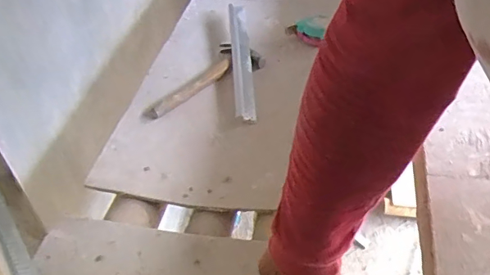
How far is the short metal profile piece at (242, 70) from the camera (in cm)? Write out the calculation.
Edge pixels: (238, 6), (246, 122)
True size across the line of sight ≈ 24.3 cm
Size in pixels = √((246 - 238)² + (122 - 6)²) = 116 px
Focal length ≈ 460 px
Depth = focal length · true size / size in pixels = 460 · 24.3 / 116 = 96.4 cm
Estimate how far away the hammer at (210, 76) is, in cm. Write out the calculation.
Edge pixels: (142, 114), (261, 56)
True size across the line of sight ≈ 25.5 cm
Size in pixels = √((261 - 142)² + (114 - 56)²) = 132 px
Depth = focal length · true size / size in pixels = 460 · 25.5 / 132 = 88.9 cm
